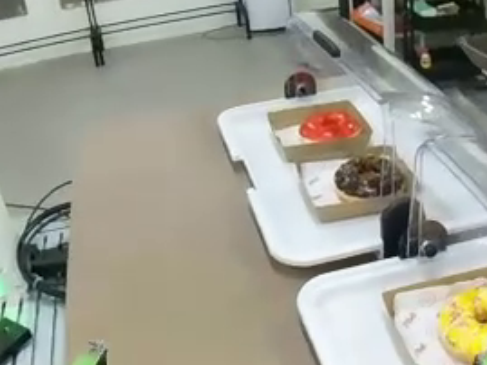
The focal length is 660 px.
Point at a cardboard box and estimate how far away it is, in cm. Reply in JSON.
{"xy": [286, 120], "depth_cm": 101.4}
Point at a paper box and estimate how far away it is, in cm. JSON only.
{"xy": [411, 306], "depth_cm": 61.5}
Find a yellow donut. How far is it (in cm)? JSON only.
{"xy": [484, 318], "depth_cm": 59.0}
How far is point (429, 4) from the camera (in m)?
3.070
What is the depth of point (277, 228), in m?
0.769
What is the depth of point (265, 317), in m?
0.648
